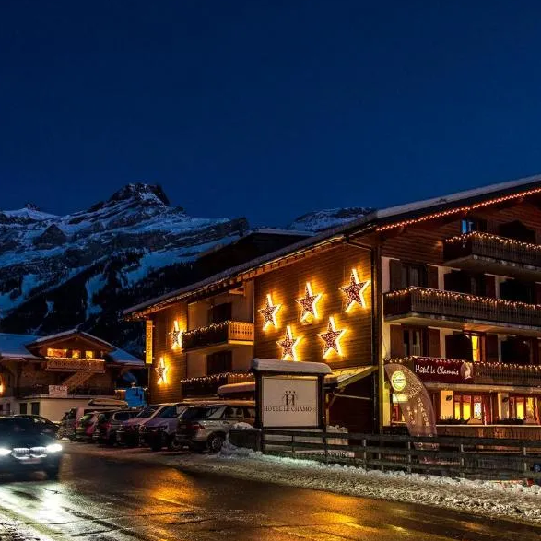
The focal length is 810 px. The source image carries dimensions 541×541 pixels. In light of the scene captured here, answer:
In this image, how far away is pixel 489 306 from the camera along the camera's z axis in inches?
1326

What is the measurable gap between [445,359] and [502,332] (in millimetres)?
5271

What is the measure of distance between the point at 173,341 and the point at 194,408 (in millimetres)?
19460

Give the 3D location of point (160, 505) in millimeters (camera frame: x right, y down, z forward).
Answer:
(-1883, 4034, 13943)

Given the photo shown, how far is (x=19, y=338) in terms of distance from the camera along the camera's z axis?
6741 cm

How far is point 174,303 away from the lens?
4770 cm

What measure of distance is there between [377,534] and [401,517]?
1845mm

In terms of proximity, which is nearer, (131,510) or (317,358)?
(131,510)

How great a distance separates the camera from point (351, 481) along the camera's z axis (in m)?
18.3

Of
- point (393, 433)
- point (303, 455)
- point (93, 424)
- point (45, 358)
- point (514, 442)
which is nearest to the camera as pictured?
point (514, 442)

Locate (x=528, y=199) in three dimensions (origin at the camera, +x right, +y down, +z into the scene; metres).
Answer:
(12.16, -3.34, 38.23)

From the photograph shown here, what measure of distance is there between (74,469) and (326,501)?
31.2 ft

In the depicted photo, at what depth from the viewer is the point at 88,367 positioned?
65029 mm

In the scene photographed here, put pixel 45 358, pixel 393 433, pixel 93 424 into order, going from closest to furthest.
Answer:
pixel 393 433, pixel 93 424, pixel 45 358

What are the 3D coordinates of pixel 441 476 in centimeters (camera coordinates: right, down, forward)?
(393, 474, 1873)

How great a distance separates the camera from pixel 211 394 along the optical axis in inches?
1613

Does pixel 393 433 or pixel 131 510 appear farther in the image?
pixel 393 433

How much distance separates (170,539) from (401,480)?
29.9 ft

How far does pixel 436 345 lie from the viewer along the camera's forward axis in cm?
3340

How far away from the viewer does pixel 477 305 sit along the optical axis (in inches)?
1313

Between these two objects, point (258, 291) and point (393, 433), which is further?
point (258, 291)

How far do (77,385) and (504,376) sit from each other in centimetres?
4092

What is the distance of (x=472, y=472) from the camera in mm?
18010
